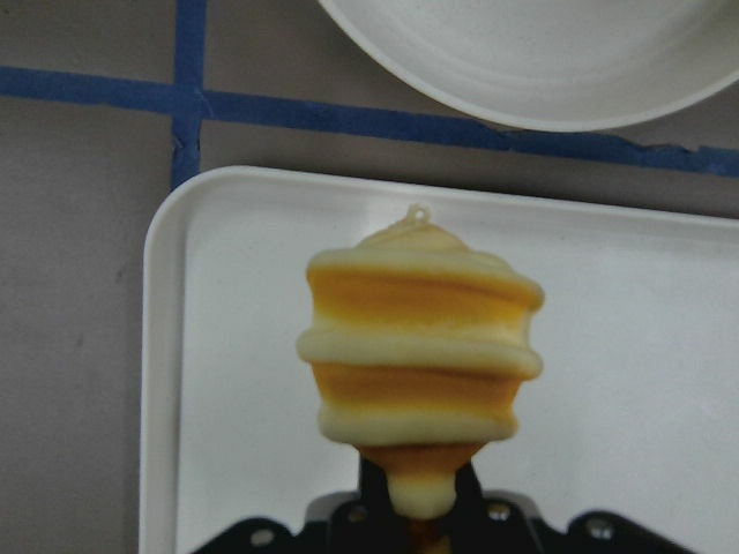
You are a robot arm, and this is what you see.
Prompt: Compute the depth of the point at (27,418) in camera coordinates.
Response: roughly 0.210 meters

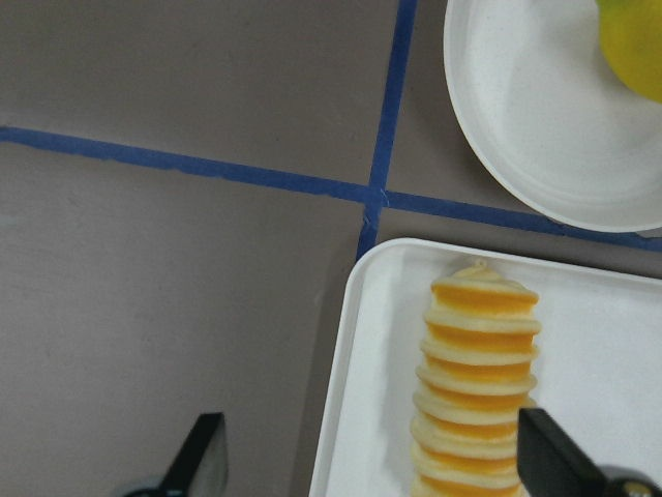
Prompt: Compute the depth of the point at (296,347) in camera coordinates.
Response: roughly 0.288 meters

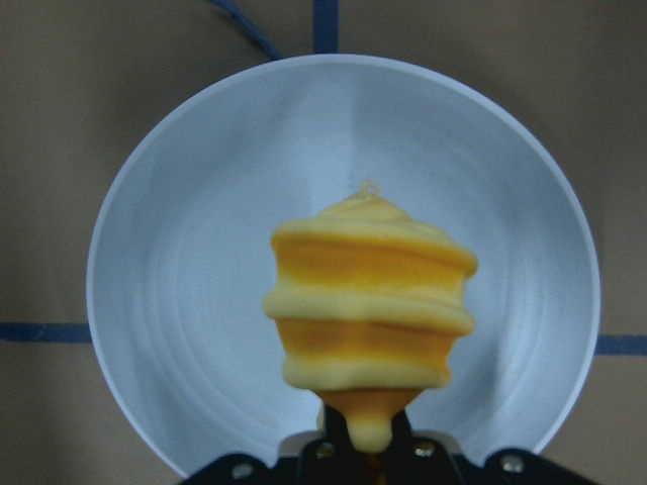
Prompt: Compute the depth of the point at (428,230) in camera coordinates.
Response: roughly 0.131 meters

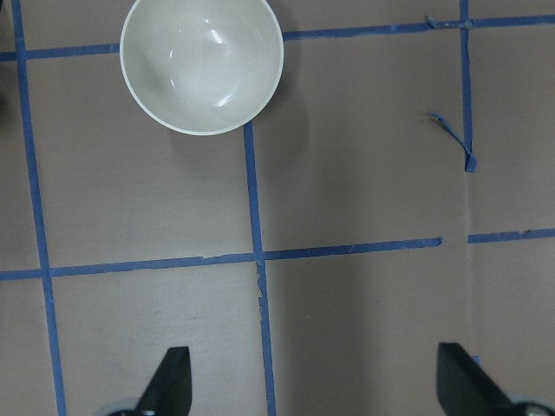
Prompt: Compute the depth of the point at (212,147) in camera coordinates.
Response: roughly 0.446 meters

